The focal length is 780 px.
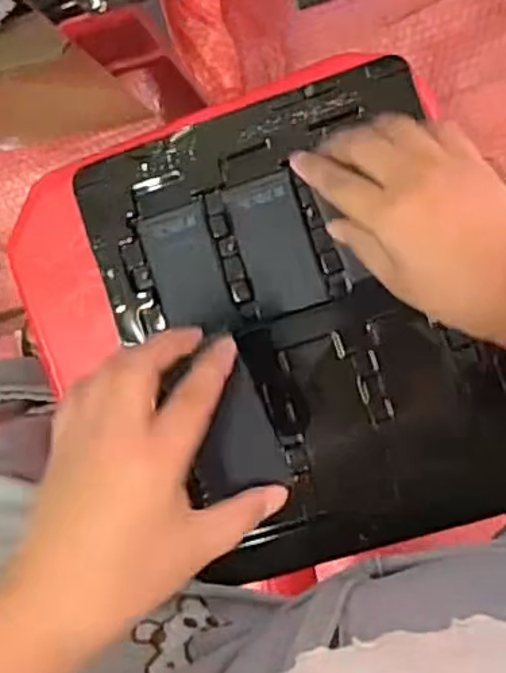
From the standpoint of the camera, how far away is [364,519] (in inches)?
19.06

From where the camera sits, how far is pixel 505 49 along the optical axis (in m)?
0.935

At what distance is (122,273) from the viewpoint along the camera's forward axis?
491 millimetres

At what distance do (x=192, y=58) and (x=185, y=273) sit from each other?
0.502 meters

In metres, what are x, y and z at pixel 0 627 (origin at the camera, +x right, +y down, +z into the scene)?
(-0.100, 0.115, 0.316)

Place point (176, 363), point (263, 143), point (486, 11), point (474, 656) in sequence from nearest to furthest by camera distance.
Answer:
point (474, 656) < point (176, 363) < point (263, 143) < point (486, 11)

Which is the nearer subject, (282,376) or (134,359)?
(134,359)

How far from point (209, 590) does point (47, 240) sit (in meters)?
0.244

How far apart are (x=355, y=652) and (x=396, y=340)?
0.639 ft

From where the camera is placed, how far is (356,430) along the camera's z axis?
1.595ft

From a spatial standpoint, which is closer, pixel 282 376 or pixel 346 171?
pixel 346 171

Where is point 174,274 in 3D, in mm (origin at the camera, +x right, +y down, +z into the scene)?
(-49, -39, 487)

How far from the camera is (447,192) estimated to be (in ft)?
1.201

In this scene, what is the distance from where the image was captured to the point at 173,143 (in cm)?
47.9

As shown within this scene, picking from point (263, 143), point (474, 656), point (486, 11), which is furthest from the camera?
point (486, 11)

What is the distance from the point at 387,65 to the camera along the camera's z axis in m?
0.458

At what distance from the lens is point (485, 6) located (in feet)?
3.057

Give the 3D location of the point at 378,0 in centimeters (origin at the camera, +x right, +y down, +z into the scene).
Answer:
(15.2, -40.7, 92.6)

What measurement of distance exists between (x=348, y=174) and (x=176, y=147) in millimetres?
129

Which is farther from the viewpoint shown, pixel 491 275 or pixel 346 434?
pixel 346 434

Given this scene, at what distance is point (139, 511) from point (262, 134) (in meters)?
0.247

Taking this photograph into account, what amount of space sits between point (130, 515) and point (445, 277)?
179 mm

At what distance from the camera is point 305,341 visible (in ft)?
1.588
